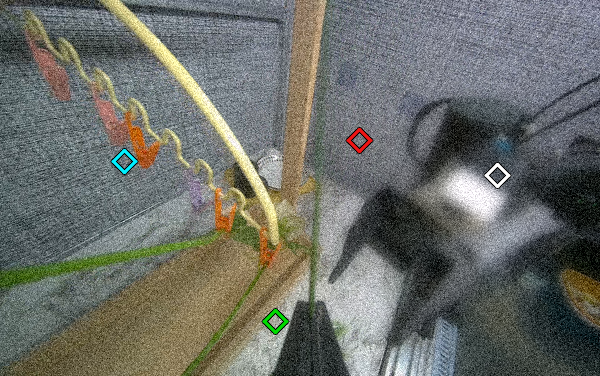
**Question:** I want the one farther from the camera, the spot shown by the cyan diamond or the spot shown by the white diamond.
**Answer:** the spot shown by the cyan diamond

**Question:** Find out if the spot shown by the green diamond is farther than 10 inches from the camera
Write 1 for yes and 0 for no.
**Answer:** 1

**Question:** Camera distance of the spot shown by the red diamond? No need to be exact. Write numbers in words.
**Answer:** thirty-one inches

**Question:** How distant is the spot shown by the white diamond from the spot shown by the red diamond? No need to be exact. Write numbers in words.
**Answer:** twenty-eight inches

